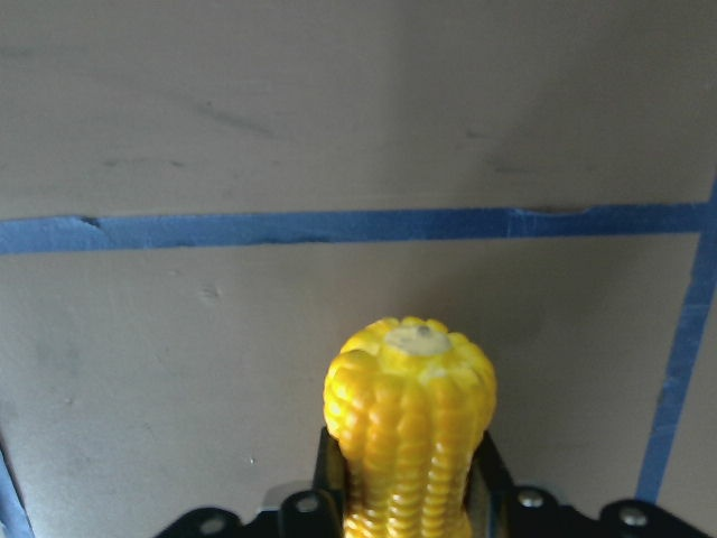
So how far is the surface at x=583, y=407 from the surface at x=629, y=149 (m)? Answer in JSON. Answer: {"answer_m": 0.091}
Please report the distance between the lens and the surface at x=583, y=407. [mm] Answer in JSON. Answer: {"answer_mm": 185}
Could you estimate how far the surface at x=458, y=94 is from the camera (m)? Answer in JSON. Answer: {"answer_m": 0.141}
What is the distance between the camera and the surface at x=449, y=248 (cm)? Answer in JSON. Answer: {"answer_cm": 15.9}
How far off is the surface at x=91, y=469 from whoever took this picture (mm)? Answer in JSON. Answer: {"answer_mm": 184}
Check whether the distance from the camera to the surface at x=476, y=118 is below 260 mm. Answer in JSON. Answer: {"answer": true}
